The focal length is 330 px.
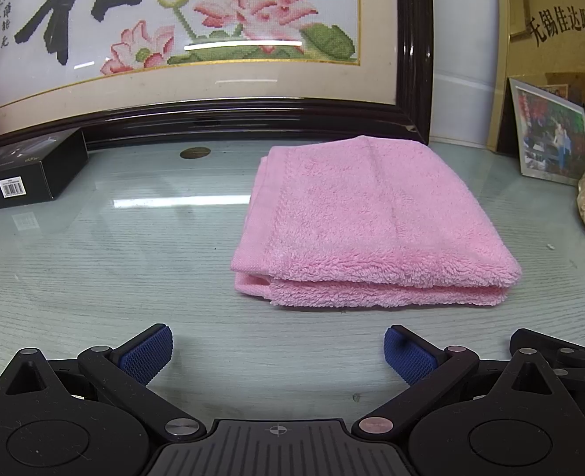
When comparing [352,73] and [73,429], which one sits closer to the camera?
[73,429]

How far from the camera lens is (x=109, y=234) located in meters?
0.229

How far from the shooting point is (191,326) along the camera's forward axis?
0.167m

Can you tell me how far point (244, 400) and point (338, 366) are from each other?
48mm

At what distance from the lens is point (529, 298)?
0.186 metres

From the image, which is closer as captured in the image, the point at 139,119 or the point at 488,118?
the point at 139,119

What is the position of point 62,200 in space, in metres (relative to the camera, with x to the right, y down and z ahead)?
(-0.231, -0.040, 0.272)

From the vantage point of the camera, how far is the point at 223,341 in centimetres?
16.0

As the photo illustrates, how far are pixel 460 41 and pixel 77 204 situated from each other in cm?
53.3

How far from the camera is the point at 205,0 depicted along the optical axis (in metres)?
0.308

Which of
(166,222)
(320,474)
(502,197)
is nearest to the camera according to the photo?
(320,474)

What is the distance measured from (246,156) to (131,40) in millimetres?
221

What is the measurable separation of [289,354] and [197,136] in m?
0.309

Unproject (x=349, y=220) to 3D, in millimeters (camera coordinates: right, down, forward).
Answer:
(35, -11, 200)

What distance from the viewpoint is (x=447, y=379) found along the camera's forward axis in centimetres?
7.6

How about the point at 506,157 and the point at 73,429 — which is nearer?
the point at 73,429

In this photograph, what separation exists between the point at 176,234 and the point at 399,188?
0.557ft

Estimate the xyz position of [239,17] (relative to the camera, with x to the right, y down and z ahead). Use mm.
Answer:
(-60, -261, 321)

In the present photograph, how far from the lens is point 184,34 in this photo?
325 millimetres

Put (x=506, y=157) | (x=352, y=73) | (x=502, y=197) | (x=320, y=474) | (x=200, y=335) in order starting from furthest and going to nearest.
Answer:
(x=506, y=157), (x=352, y=73), (x=502, y=197), (x=200, y=335), (x=320, y=474)

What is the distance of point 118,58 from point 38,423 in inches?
16.72

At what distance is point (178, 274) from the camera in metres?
0.199

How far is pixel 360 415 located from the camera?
0.130 m
